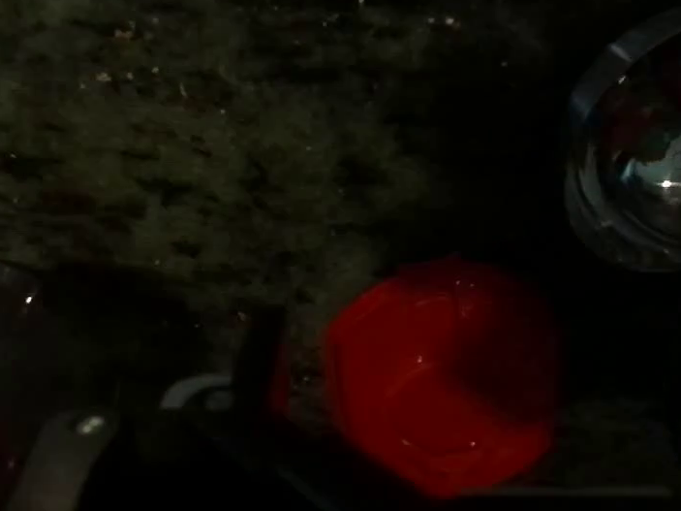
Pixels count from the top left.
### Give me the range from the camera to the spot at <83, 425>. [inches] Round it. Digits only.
4

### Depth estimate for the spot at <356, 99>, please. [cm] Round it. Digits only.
33

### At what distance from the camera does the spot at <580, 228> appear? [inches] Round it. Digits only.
12

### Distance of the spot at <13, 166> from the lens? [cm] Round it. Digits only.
33

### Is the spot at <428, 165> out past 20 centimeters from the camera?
Yep

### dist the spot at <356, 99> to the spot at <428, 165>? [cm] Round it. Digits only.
5

